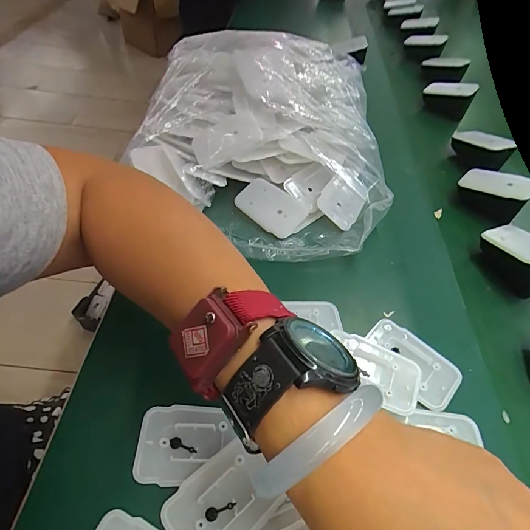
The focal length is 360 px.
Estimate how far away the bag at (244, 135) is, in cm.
39.6
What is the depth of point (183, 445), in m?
0.22
